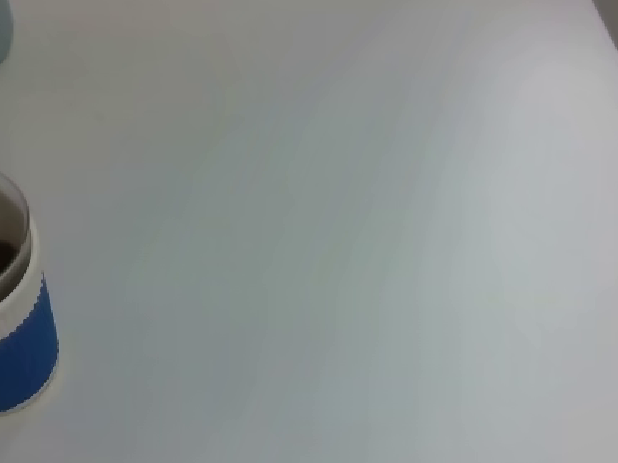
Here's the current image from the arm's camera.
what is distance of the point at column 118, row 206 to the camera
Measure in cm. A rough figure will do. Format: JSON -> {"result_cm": 45}
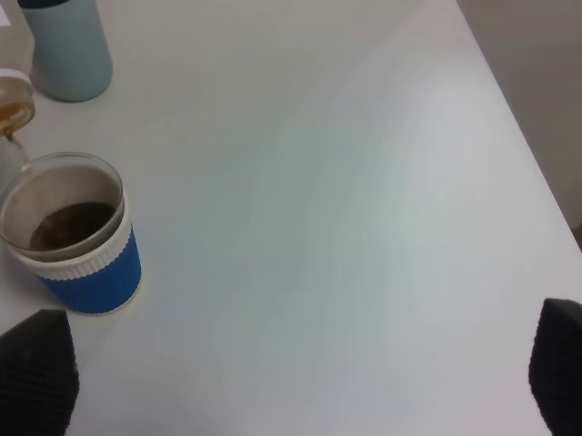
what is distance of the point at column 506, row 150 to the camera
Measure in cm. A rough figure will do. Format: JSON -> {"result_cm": 51}
